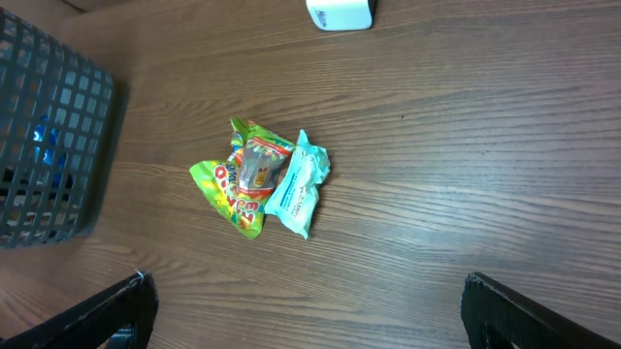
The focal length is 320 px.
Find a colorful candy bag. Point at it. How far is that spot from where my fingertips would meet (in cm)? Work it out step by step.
Where the fingertips would meet: at (307, 288), depth ≈ 9.5 cm
Colorful candy bag: at (236, 180), depth ≈ 45.9 cm
Ahead = object depth - fingertip depth = 45.9 - 9.5 = 36.4 cm
Right of the fingertips ≈ -10.4 cm
Down from the fingertips ≈ -2.3 cm
Total distance = sqrt(ahead^2 + right^2 + down^2) = sqrt(36.4^2 + (-10.4)^2 + (-2.3)^2) = 37.9 cm
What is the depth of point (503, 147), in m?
0.357
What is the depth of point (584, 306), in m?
0.305
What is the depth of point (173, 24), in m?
0.650
